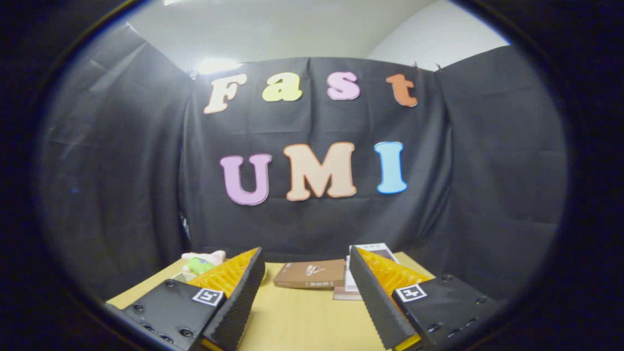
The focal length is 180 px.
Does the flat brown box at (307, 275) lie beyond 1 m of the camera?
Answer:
No.
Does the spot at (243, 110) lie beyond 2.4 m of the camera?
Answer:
No.
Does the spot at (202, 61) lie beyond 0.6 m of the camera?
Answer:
Yes.
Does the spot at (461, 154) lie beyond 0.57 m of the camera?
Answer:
Yes.
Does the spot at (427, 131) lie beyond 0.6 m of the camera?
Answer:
Yes.
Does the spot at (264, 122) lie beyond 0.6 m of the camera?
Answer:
Yes.
